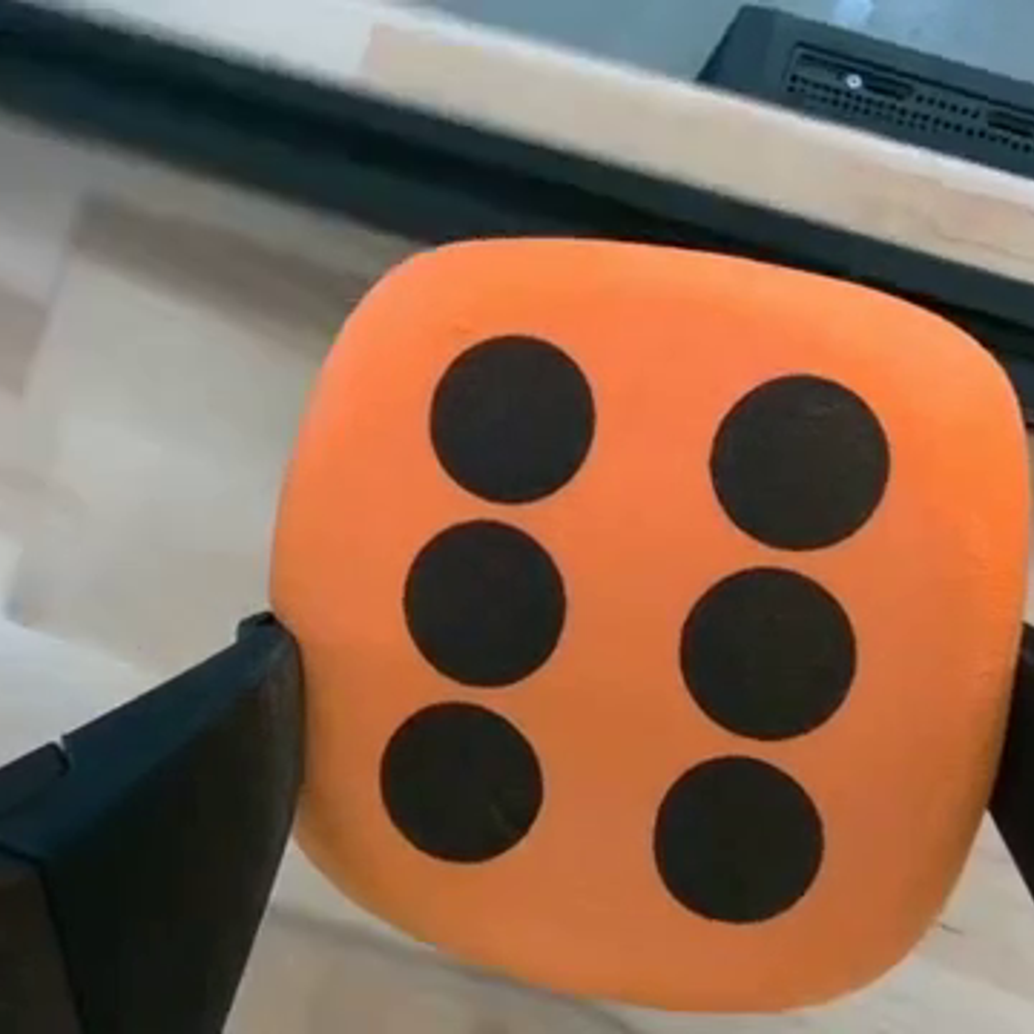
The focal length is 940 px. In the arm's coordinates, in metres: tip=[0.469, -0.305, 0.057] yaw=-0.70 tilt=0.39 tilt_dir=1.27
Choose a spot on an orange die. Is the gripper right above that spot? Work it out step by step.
Orange die: pixel (653, 529)
Going straight down, the gripper lands at: (655, 677)
Offset right in the image ≈ 0.001 m
Offset up in the image ≈ 0.018 m
Image right, in the arm's axes = (cos(yaw), sin(yaw)) = (cos(-0.70), sin(-0.70)) = (0.765, -0.644)
Image up, in the arm's axes = (-sin(yaw), cos(yaw)) = (0.644, 0.765)
Move = offset right * image right + offset up * image up = 0.001 * (0.765, -0.644) + 0.018 * (0.644, 0.765) = (0.012, 0.013) m
New position = tip + move = (0.469, -0.305) + (0.012, 0.013) = (0.481, -0.292) m
Length of the move = sqrt(0.012^2 + 0.013^2) = 0.018 m
Lined up (within 0.02 m)? 0.018 < 0.02, so yes
